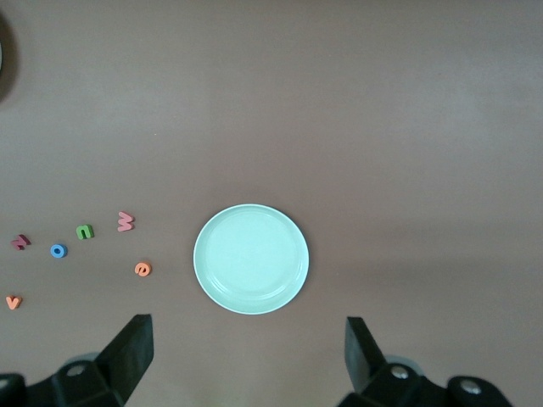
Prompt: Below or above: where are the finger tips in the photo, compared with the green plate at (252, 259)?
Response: below

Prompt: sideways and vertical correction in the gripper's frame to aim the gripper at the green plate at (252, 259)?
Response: 2.3 cm to the left, then 8.5 cm down

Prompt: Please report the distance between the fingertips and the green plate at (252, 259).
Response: approximately 42.2 cm

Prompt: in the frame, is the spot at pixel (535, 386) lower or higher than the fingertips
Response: lower

